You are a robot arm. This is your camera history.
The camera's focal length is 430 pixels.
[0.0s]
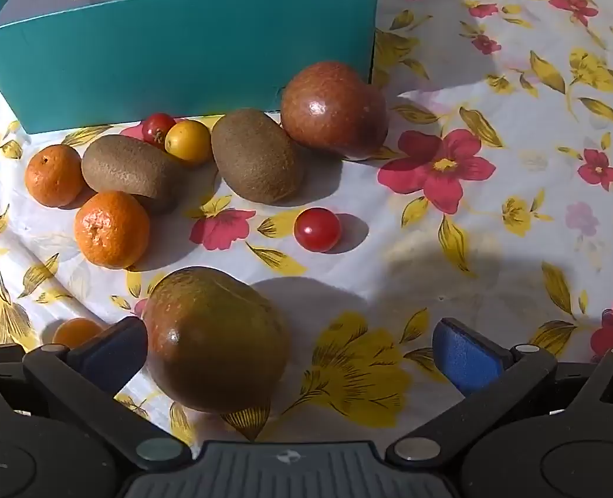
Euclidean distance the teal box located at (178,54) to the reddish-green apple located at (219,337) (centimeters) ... 18.5
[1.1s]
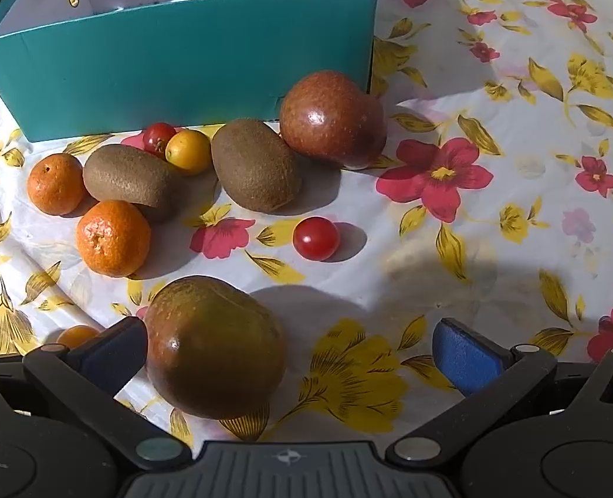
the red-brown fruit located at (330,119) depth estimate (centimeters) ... 24.1
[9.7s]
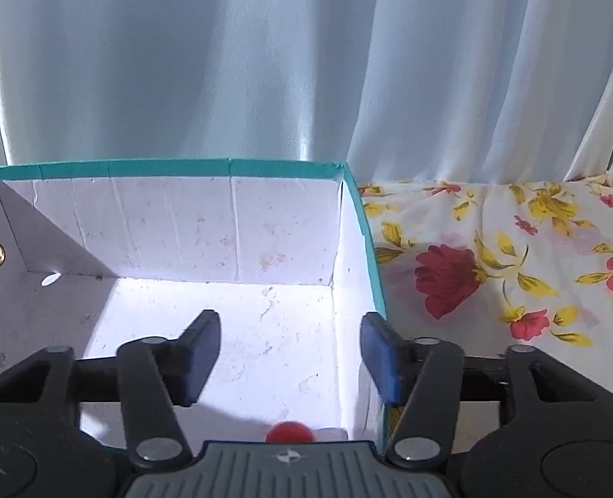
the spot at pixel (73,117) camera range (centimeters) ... 34.9
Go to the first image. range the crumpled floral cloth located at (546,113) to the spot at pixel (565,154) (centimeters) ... 4.4
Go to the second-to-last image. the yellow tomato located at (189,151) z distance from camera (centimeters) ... 27.0
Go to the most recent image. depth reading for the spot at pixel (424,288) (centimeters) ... 34.1
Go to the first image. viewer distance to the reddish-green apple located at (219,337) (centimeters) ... 17.2
